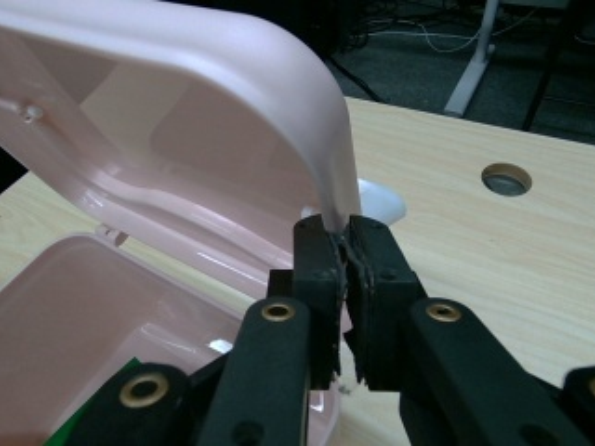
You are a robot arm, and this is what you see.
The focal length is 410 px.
Between the spot at 413,121 and the spot at 411,194, the greater distance from the camera belongs to the spot at 413,121.
Measured in 3D, the distance from the spot at 493,131 to the spot at 56,261 is 45.6 cm.
The spot at 538,49 has a depth from the camera of 160.3 cm.
Straight-line distance, the spot at 283,367 to the spot at 415,54: 185.8 cm.
The distance between the camera and the spot at 493,131 comes out to 46.7 cm.
The distance of the spot at 413,121 from the spot at 538,49 is about 149.7 cm.
By my estimate, the spot at 415,54 is 169.1 cm from the camera.
From where the picture was taken, the spot at 283,367 is about 5.9 cm away.
